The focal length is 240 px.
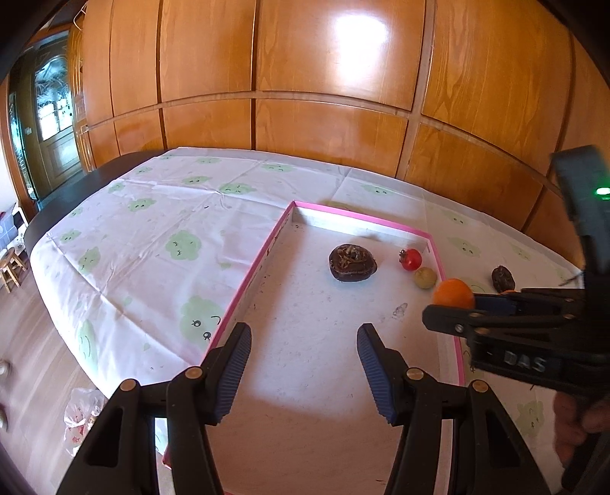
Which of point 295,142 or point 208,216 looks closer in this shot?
point 208,216

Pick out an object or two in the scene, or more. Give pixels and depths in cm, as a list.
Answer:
- tray (244,289): 18.8 cm
- wood-panelled wall (332,76): 38.1 cm

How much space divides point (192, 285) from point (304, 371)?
139mm

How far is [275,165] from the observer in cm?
45.8

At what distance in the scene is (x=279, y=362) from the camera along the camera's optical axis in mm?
168

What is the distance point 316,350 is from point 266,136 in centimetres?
53.9

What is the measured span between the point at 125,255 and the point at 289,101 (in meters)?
0.469

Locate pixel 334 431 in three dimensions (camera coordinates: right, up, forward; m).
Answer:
(0.021, -0.115, 0.132)

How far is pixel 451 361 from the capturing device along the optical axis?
155 millimetres

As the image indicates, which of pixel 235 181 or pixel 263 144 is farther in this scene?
pixel 263 144

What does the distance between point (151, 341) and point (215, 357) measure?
133 millimetres

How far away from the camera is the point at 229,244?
0.880 ft

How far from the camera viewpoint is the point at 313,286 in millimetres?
227

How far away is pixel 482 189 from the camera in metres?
0.410

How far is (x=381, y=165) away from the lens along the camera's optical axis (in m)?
0.483

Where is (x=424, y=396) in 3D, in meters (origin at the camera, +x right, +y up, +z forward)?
(0.041, -0.044, 0.062)

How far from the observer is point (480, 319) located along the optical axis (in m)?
0.098

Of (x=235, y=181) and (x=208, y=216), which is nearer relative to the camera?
(x=208, y=216)
